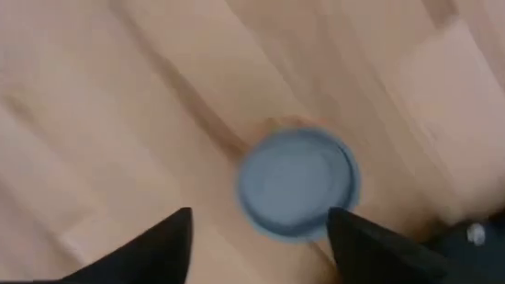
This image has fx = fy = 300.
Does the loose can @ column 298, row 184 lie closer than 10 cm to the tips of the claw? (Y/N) Y.
